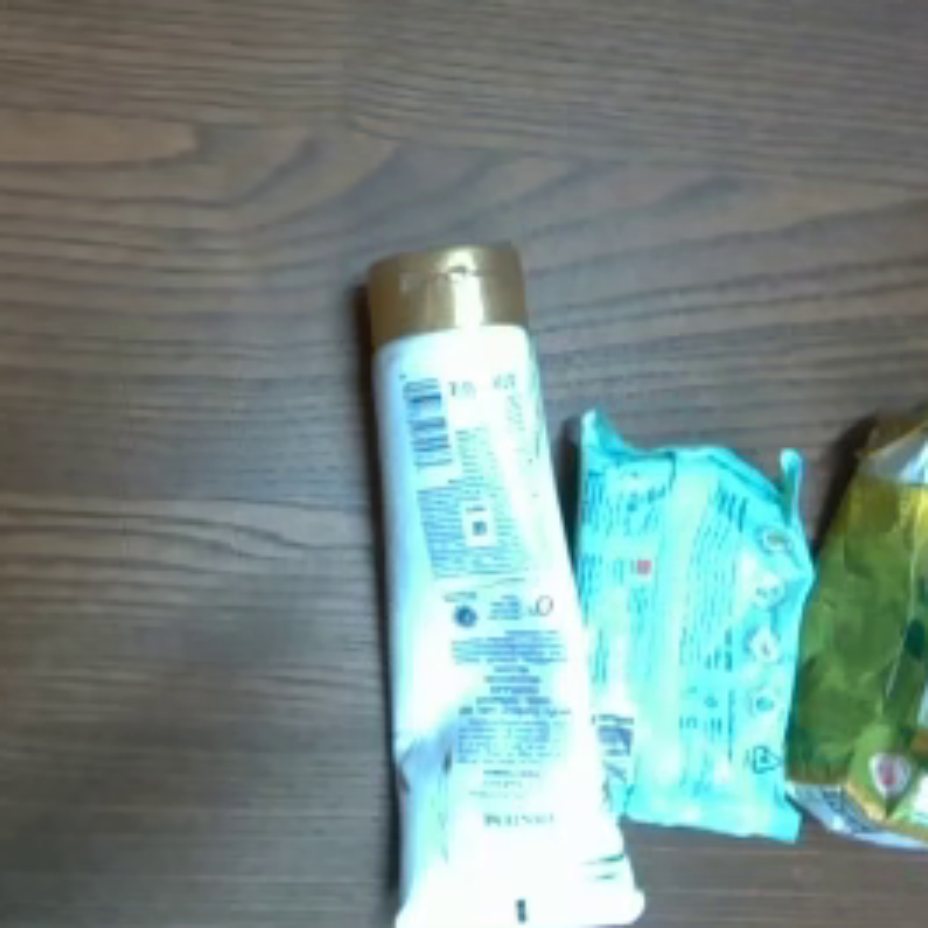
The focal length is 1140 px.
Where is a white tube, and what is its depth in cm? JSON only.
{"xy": [509, 845], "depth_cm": 34.3}
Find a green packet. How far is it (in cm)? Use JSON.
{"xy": [698, 572], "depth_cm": 36.4}
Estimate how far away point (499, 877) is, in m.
0.347
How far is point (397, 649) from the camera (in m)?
0.359
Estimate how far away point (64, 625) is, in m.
0.363
